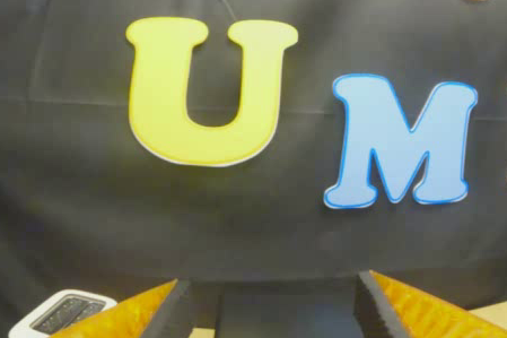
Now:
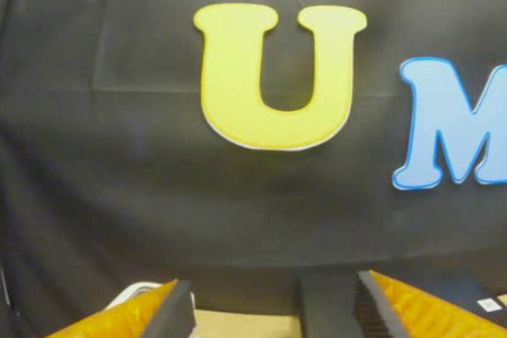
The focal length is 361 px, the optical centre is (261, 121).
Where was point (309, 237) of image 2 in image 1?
[237, 253]
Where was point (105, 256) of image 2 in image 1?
[42, 264]
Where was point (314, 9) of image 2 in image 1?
[245, 24]
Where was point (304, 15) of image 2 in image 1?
[234, 29]
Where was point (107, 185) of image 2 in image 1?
[42, 195]
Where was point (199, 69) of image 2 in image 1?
[129, 83]
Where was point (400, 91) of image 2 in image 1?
[332, 108]
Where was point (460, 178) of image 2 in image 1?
[396, 197]
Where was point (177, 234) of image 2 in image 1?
[107, 246]
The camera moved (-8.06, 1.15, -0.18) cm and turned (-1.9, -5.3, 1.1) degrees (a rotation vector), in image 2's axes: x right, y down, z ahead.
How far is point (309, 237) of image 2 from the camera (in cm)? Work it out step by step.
Match in image 1: (237, 253)
Lens distortion: too large to triangulate
Depth by eye ≈ 73.1 cm
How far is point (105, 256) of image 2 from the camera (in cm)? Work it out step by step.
Match in image 1: (42, 264)
Lens distortion: too large to triangulate
Depth by eye ≈ 75.6 cm
